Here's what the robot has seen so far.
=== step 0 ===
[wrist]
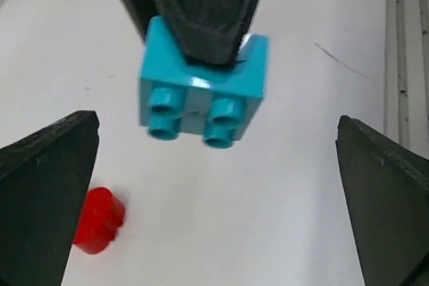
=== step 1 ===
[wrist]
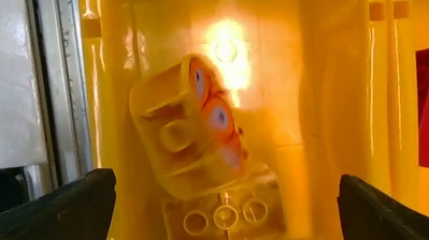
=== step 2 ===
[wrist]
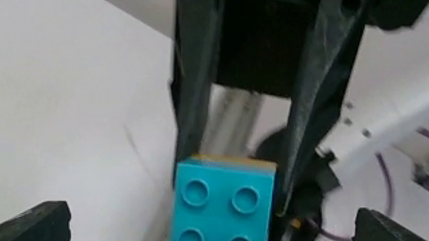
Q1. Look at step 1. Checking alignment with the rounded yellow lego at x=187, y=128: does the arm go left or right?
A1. Left

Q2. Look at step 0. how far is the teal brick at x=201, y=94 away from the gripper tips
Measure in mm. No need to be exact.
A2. ~39 millimetres

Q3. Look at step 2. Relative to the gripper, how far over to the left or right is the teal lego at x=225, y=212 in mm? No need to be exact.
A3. Right: 5 millimetres

